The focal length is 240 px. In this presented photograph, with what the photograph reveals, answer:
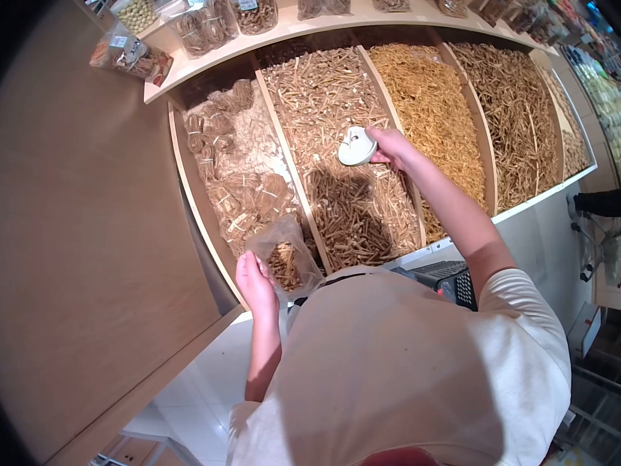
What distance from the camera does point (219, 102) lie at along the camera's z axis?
0.54 meters

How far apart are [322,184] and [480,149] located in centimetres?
52.2

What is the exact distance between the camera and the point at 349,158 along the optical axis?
0.55 metres

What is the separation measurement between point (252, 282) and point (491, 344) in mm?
376

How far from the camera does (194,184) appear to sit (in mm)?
563

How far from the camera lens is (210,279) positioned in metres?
0.54

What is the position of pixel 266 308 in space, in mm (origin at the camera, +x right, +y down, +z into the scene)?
(-82, 136, 414)

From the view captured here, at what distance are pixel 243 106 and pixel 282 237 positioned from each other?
38.3cm

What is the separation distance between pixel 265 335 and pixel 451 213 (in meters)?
0.41

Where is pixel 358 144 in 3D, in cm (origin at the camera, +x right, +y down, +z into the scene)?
(11.8, -22.4, 56.0)

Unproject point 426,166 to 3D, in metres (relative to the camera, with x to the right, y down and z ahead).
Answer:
(0.219, -0.130, 0.405)

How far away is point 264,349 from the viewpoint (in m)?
0.41

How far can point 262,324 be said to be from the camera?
1.357ft

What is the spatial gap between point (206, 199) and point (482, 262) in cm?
66.3

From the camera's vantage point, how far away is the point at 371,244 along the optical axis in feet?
2.08

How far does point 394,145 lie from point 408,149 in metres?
0.03

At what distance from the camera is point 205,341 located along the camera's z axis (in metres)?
0.39

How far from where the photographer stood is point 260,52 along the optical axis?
502 mm
